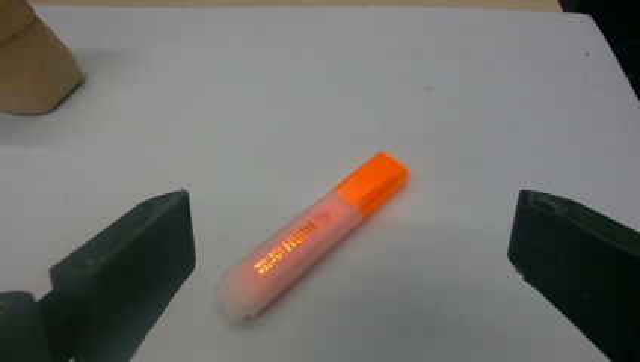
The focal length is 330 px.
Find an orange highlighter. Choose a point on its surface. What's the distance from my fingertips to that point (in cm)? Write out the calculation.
Where the fingertips would meet: at (345, 199), depth: about 11.2 cm
Orange highlighter: at (313, 236), depth: about 16.7 cm
Ahead = object depth - fingertip depth = 16.7 - 11.2 = 5.5 cm
Right of the fingertips: about -1.2 cm
Down from the fingertips: about 2.2 cm
Total distance = sqrt(ahead^2 + right^2 + down^2) = sqrt(5.5^2 + (-1.2)^2 + 2.2^2) = 6.0 cm
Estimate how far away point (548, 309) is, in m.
0.150
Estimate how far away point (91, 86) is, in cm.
28.8
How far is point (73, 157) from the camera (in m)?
0.236
